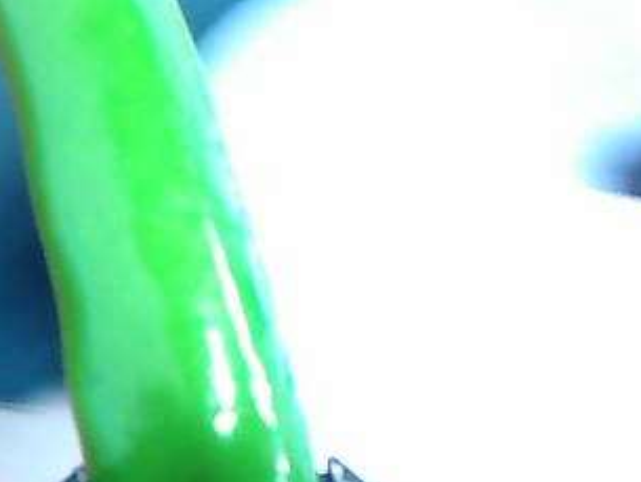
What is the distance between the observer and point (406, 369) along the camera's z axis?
1.392ft

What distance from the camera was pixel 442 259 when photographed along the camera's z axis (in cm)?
45.7

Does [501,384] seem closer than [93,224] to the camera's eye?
No

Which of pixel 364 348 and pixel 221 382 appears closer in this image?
pixel 221 382

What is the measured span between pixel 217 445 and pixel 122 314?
0.02 m

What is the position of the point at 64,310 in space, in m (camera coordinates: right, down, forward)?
(-0.030, 0.008, 0.110)

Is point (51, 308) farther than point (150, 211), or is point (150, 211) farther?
point (51, 308)

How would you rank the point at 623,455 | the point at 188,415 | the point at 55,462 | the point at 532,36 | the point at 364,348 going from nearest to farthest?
the point at 188,415, the point at 55,462, the point at 364,348, the point at 623,455, the point at 532,36

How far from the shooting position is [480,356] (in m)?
0.45

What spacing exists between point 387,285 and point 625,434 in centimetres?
13.9

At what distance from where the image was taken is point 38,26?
110 mm

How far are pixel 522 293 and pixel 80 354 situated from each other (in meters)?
0.39

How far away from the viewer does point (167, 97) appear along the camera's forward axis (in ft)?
0.37

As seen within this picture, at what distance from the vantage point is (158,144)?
0.11 metres

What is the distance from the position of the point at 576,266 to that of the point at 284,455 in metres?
0.41

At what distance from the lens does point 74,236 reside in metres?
0.11

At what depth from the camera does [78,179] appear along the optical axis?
0.353ft

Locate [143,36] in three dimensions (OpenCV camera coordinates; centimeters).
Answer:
(-2.1, -2.4, 11.3)

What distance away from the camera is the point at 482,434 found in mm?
431

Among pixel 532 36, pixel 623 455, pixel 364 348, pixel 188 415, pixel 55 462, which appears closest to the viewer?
pixel 188 415

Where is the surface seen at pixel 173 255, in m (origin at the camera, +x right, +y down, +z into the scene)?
(-0.016, 0.002, 0.106)

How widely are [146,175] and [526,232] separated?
40.0 centimetres
